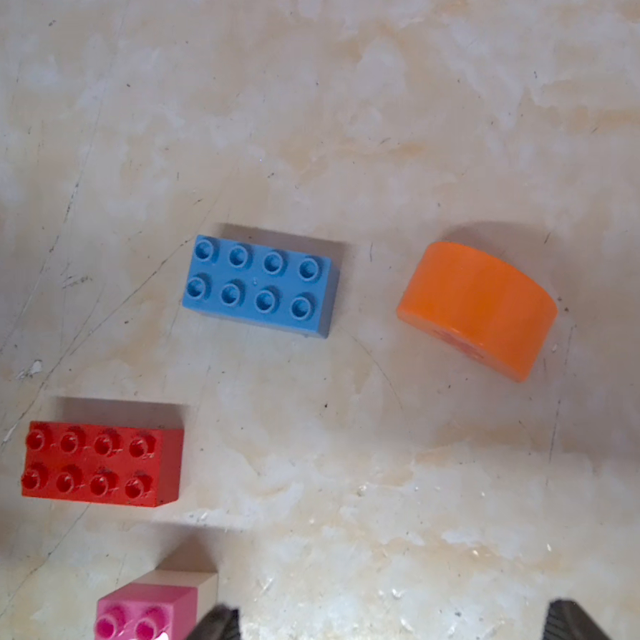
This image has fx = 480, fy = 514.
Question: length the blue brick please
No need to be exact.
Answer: 7 centimeters

